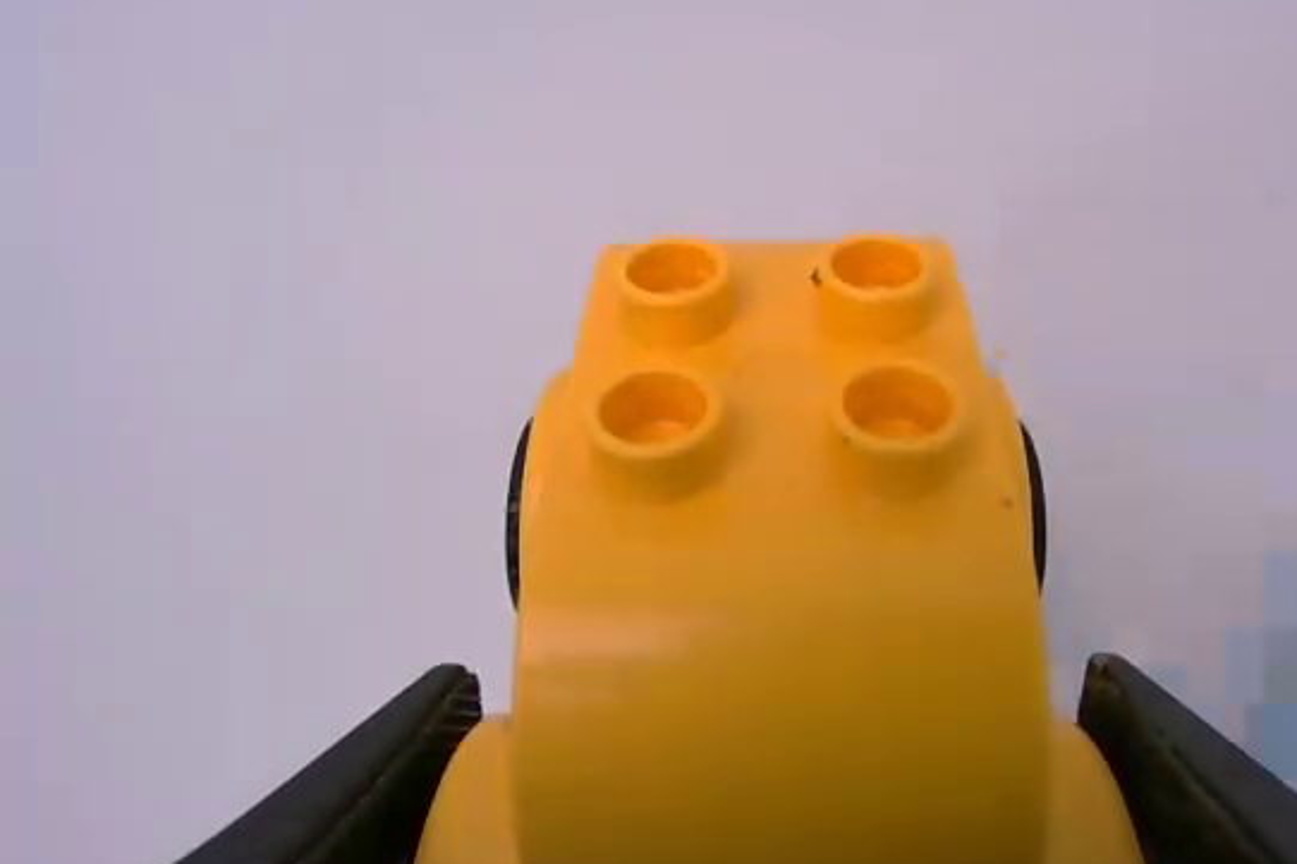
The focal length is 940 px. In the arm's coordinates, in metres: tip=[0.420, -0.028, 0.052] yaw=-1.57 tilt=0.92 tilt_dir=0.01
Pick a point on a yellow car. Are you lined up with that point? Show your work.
Yellow car: at (778, 623)
Going straight down, the gripper lands at: (775, 714)
Offset right in the picture ≈ 0.001 m
Offset up in the picture ≈ 0.001 m
Picture right, in the arm's axes = (cos(yaw), sin(yaw)) = (cos(-1.57), sin(-1.57)) = (0.001, -1.000)
Picture up, in the arm's axes = (-sin(yaw), cos(yaw)) = (1.000, 0.001)
Move = offset right * picture right + offset up * picture up = 0.001 * (0.001, -1.000) + 0.001 * (1.000, 0.001) = (0.001, -0.001) m
Goal = tip + move = (0.420, -0.028) + (0.001, -0.001) = (0.421, -0.029) m
Distance to move = sqrt(0.001^2 + (-0.001)^2) = 0.001 m
Lined up (within 0.02 m)? 0.001 < 0.02, so yes
